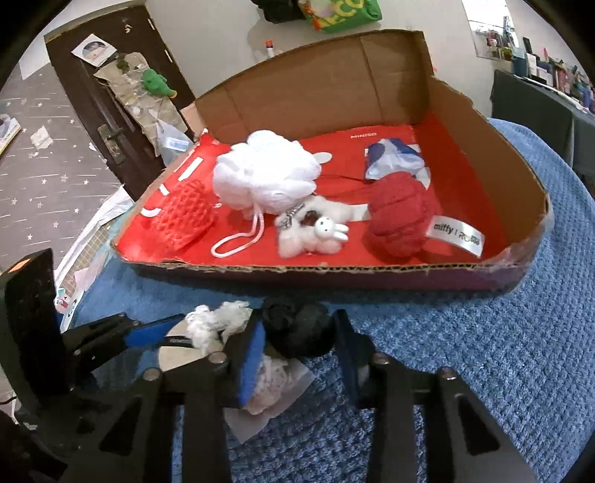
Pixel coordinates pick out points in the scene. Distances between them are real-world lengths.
| pixel x=174, y=285 → pixel x=257, y=290 length | 0.104 m. |
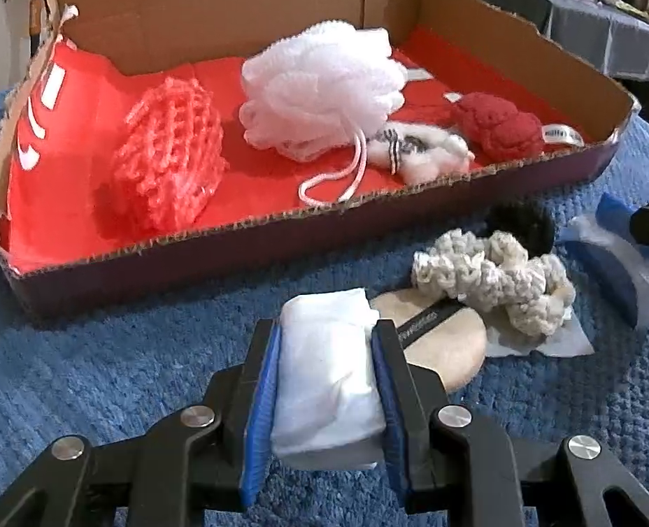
| pixel x=174, y=211 → pixel x=517, y=9 length | 1.013 m. |
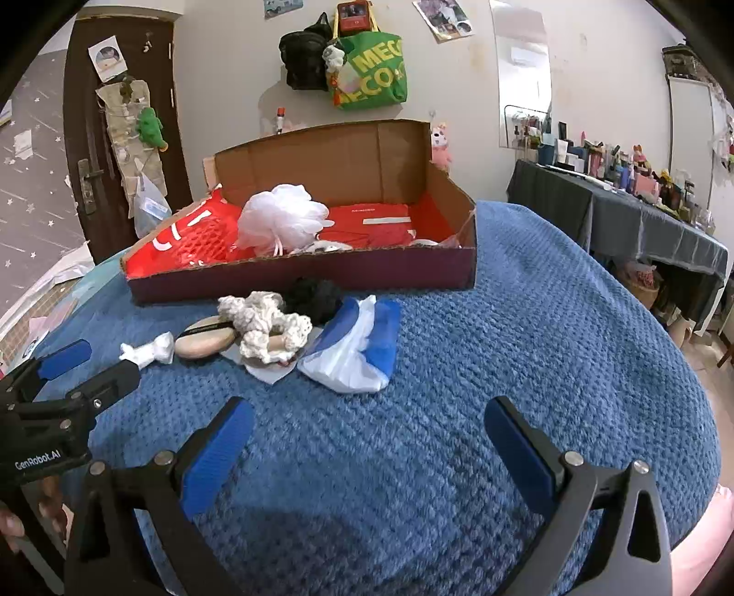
| pixel x=203, y=286 → pixel x=364, y=250 length | 0.153 m. |
